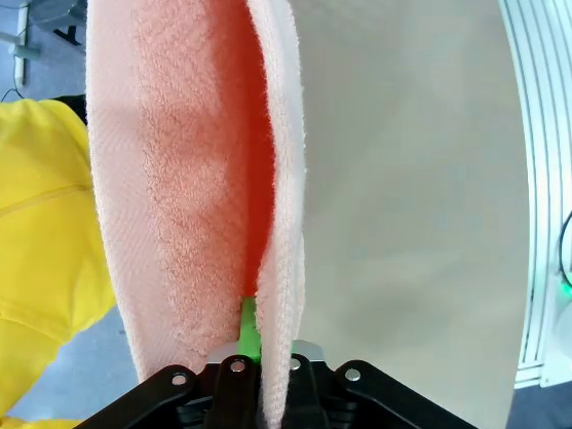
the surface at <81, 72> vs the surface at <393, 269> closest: the surface at <393, 269>
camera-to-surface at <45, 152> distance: 422 millimetres
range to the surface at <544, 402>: 1298 millimetres
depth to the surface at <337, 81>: 451 millimetres
